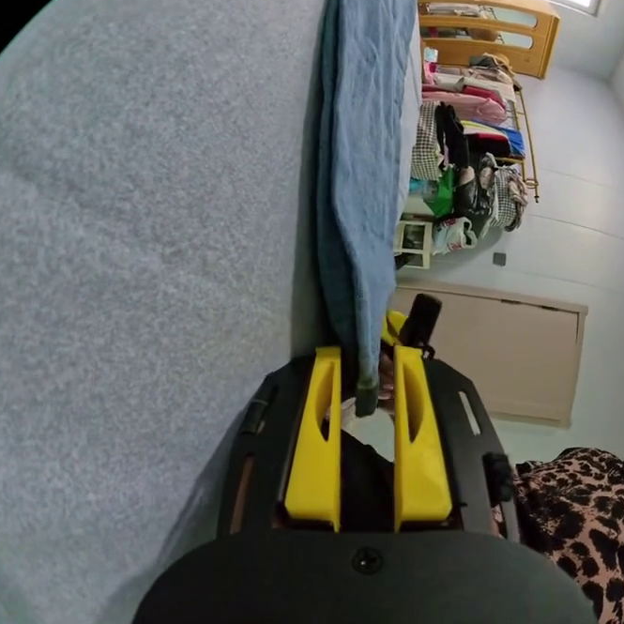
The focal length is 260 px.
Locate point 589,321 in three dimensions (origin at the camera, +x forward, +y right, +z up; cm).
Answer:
(131.3, 212.3, 3.2)

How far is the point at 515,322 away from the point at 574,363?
0.62 meters

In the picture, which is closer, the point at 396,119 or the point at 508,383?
the point at 396,119

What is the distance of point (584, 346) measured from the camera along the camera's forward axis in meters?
1.31

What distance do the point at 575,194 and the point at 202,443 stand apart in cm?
279.1

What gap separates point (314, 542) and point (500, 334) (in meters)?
2.10

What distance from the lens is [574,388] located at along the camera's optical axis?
1298 mm

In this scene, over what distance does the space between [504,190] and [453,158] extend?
1.543ft

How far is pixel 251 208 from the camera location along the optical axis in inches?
4.07

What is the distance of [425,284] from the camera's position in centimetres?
189.6

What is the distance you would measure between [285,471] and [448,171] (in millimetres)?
1822

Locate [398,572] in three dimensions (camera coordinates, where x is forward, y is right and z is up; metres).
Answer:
(0.033, 0.014, -0.051)

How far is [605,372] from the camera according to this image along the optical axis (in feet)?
3.92

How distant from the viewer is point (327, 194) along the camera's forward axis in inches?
5.42

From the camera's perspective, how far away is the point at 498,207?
140.5cm

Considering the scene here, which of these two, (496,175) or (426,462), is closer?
(426,462)

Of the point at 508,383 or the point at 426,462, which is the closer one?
the point at 426,462

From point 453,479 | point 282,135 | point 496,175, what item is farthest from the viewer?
point 496,175

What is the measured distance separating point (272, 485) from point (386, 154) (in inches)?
11.98

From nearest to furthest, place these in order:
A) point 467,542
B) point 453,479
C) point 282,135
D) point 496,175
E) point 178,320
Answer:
1. point 467,542
2. point 453,479
3. point 178,320
4. point 282,135
5. point 496,175

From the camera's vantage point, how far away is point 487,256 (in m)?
1.72

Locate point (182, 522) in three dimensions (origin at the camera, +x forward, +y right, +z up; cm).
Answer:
(7.1, -5.1, -7.1)

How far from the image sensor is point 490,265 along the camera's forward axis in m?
1.71
